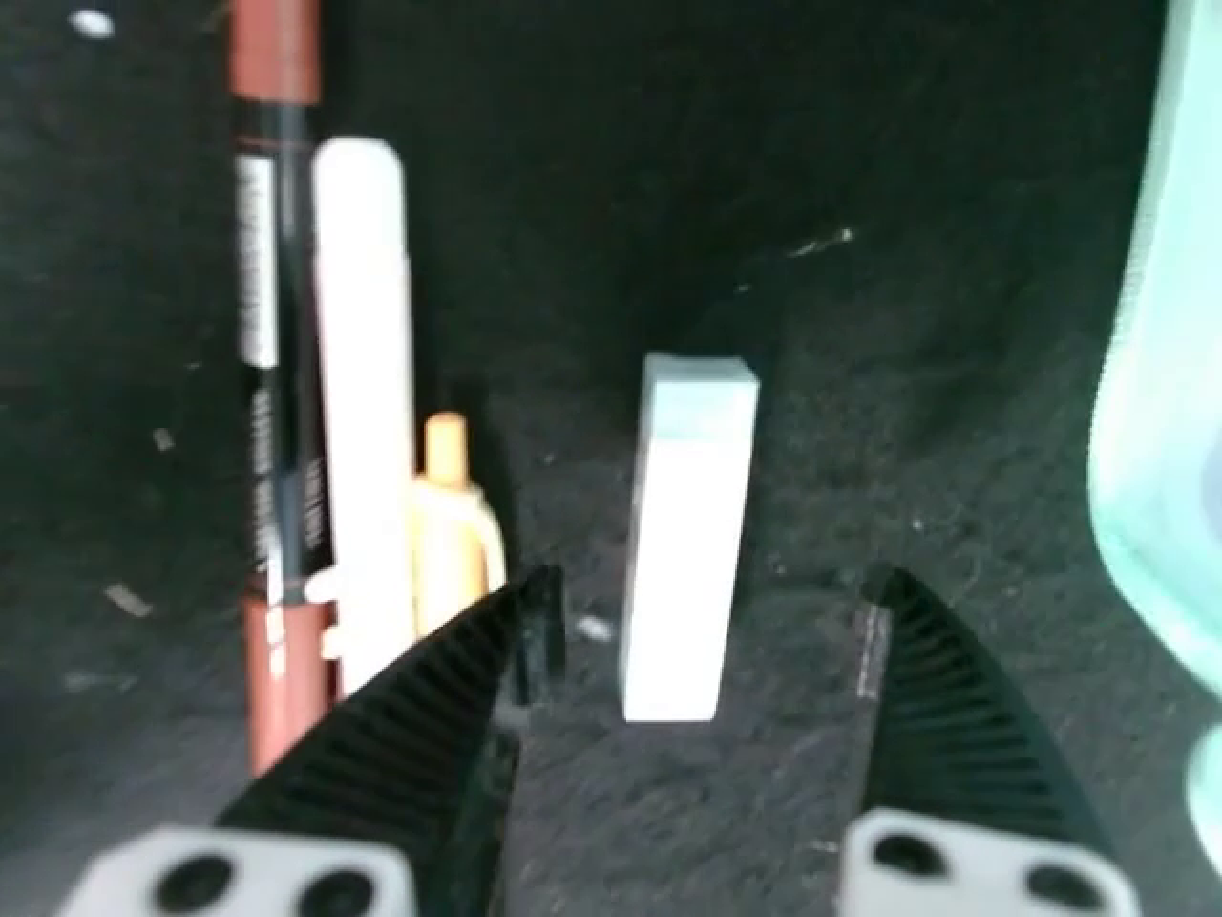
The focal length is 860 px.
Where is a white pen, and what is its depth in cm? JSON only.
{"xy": [359, 362], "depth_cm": 13.4}
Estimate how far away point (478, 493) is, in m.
0.147
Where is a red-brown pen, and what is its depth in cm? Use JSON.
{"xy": [268, 287], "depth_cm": 13.0}
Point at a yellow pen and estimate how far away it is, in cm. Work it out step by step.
Location: (445, 516)
Edges: (411, 525), (497, 521)
Apparent span = √((497 - 411)² + (525 - 521)²) = 86 px
True span ≈ 1.4 cm
Depth = focal length × true span / apparent span = 860 × 1.4 / 86 = 14.0 cm
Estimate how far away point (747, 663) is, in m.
0.172
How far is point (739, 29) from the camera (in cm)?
13.1
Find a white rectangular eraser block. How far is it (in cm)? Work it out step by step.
Location: (684, 535)
Edges: (671, 721), (703, 357)
Apparent span = √((703 - 671)² + (721 - 357)²) = 365 px
True span ≈ 6.7 cm
Depth = focal length × true span / apparent span = 860 × 6.7 / 365 = 15.8 cm
